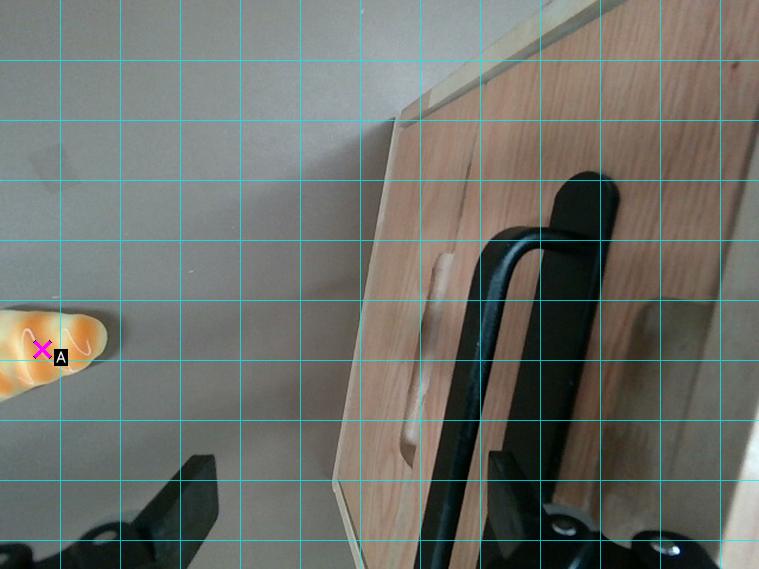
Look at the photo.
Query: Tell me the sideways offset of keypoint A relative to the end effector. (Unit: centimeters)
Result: left: 22.1 cm
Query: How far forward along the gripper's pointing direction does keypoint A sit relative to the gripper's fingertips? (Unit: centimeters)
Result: 15.2 cm
